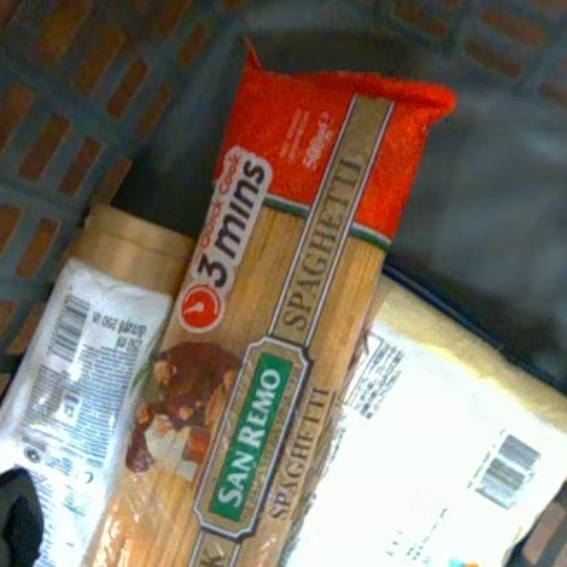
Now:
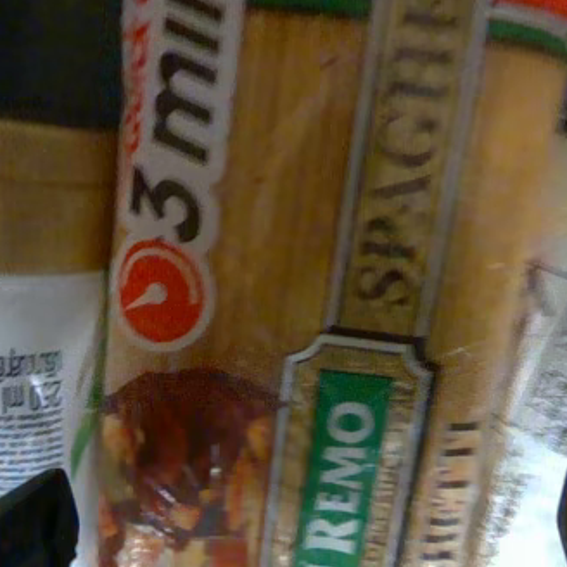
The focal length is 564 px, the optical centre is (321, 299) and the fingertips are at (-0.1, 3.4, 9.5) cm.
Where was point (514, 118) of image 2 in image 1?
[357, 266]
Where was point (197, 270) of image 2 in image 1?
[220, 300]
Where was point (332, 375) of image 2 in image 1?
[266, 356]
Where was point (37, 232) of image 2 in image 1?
[152, 272]
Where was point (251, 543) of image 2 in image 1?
[212, 433]
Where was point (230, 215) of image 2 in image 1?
[238, 280]
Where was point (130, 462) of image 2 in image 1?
[166, 383]
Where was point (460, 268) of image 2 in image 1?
[328, 320]
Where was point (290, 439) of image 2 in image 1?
[242, 383]
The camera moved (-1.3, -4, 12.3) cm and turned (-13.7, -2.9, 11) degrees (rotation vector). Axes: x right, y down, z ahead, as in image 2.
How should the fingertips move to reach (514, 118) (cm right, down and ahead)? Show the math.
Same point in image 1: (357, 266)
Lens distortion: small
With the camera's turn undone = (357, 266) rotated by (13.7, 2.9, -11) degrees = (367, 117)
Parallax in x = 367 − 514 = -147 px
Pixels from centre = 367 − 321 = 46 px
Depth = (focal length × move right − pixels from centre × move ahead) ÷ parallax = (564 × (-1.3) − 46 × 12.3) ÷ (-147) = (-733.2 − 565.8) ÷ (-147) = -1299 ÷ (-147) = 8.8 cm
Right of the camera = (x − centre x) × depth ÷ focal length = (514 − 321) × 8.8 ÷ 564 = 3.0 cm
Down from the camera = (y − centre y) × depth ÷ focal length = (118 − 299) × 8.8 ÷ 564 = -2.8 cm
From the fingertips = (right, down, depth) − fingertips = (3.0, -2.8, 8.8) − (-0.1, 3.4, 9.5) = (3.1, -6.2, -0.7) cm
Is that point where the fingertips would close? no
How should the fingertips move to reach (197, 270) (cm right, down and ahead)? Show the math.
Same point in image 1: (220, 300)
Lens distortion: small
With the camera's turn undone = (220, 300) rotated by (13.7, 2.9, -11) degrees = (236, 181)
Parallax in y = 181 − 270 = -89 px
Pixels from centre = 181 − 299 = -118 px
Depth = (focal length × move down − pixels from centre × move ahead) ÷ parallax = (564 × (-4) − (-118) × 12.3) ÷ (-89) = (-2256 − (-1451.4)) ÷ (-89) = -804.6 ÷ (-89) = 9.0 cm
Right of the camera = (x − centre x) × depth ÷ focal length = (197 − 321) × 9.0 ÷ 564 = -2.0 cm
Down from the camera = (y − centre y) × depth ÷ focal length = (270 − 299) × 9.0 ÷ 564 = -0.5 cm
From the fingertips = (right, down, depth) − fingertips = (-2.0, -0.5, 9.0) − (-0.1, 3.4, 9.5) = (-1.9, -3.9, -0.5) cm
Is that point where the fingertips would close? no
